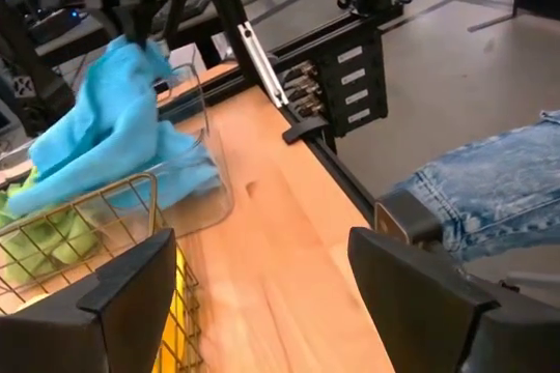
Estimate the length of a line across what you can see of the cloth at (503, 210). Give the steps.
Actual size ≈ 16.9 cm
Opposite edges: (474, 142), (519, 247)
Size in pixels = √((519 − 474)² + (247 − 142)²) = 114 px
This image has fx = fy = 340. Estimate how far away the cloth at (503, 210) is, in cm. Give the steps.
Distance = focal length × actual size / size in pixels = 340 × 16.9 / 114 = 50.4 cm
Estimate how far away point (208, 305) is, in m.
0.31
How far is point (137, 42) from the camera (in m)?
0.39
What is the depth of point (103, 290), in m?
0.07
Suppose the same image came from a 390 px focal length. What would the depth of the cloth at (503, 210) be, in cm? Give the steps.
Distance = focal length × actual size / size in pixels = 390 × 16.9 / 114 = 57.8 cm
